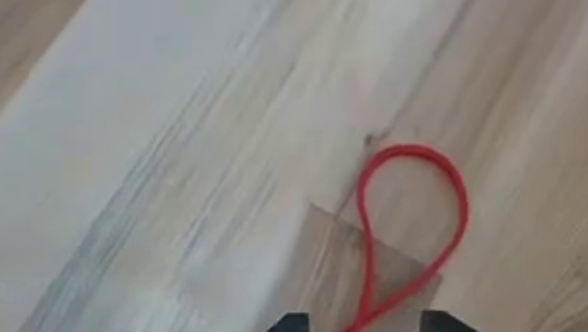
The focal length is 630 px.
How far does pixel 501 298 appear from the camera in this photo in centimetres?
15.6

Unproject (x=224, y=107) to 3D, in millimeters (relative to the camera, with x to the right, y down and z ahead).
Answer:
(-19, -16, 180)

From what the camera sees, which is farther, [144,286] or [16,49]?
[16,49]

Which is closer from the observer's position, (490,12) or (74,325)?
(74,325)

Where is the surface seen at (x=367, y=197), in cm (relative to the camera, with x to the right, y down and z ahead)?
(2.0, 0.9, 16.8)

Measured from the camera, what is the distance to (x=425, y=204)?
166mm

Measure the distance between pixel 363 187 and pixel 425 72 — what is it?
39 mm

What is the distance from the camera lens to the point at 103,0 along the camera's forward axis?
0.20m

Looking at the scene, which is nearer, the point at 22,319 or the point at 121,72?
the point at 22,319

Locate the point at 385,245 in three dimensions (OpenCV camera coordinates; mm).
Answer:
(24, 21, 163)

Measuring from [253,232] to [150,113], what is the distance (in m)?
0.05

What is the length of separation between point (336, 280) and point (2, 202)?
0.306ft

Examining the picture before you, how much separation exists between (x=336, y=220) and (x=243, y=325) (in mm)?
37

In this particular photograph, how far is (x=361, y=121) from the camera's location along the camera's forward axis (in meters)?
0.18

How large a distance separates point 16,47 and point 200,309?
9.7 centimetres

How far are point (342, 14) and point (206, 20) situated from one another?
4.0 centimetres

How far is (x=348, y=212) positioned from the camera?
167 mm

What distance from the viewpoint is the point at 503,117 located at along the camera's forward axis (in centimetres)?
17.4

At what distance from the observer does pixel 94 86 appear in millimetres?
185

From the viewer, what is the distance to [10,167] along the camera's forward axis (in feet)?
0.58

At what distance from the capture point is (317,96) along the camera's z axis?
18.0 cm
